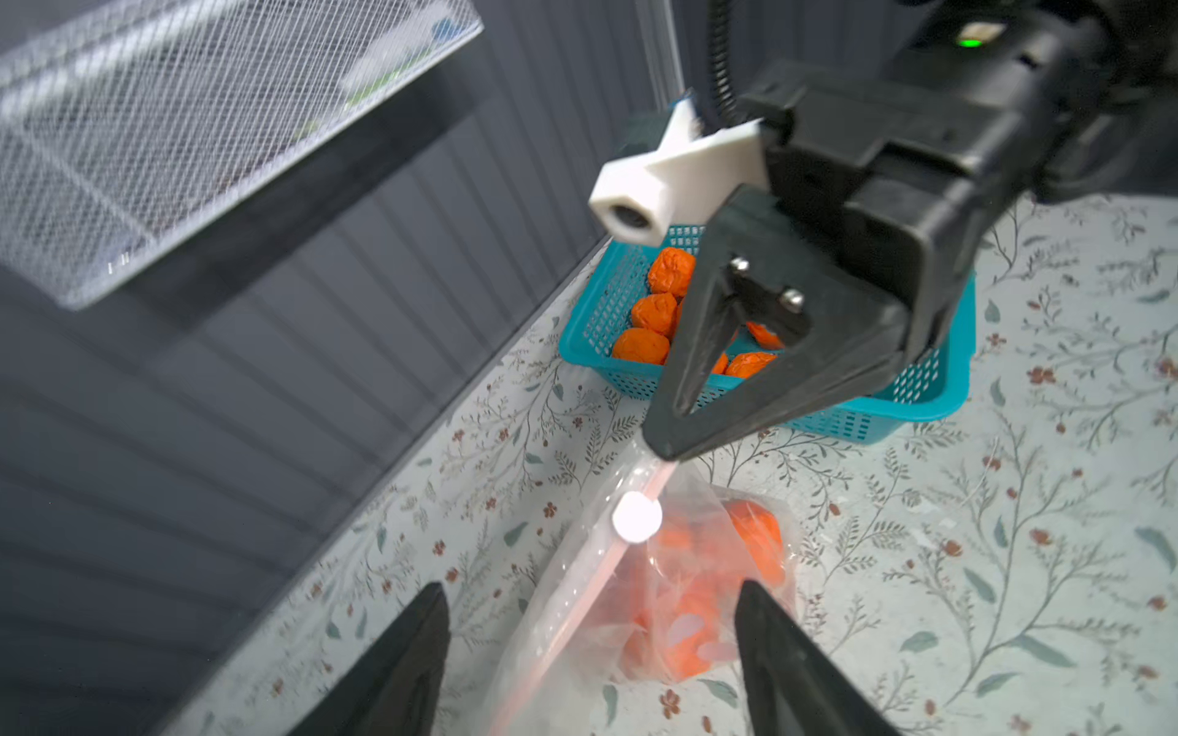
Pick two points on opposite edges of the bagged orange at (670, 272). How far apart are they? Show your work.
Physical size ≈ 5.7 cm
Edge pixels: (664, 292), (679, 249)
Apparent size = √((679 - 664)² + (292 - 249)²) = 46 px
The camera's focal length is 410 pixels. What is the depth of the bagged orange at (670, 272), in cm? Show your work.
Distance from the camera = focal length × physical size / apparent size = 410 × 5.7 / 46 = 50.8 cm
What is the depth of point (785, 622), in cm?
7.9
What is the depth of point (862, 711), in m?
0.061
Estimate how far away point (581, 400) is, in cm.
54.3
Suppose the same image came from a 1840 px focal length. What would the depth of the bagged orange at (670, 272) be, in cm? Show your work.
Distance from the camera = focal length × physical size / apparent size = 1840 × 5.7 / 46 = 228.0 cm
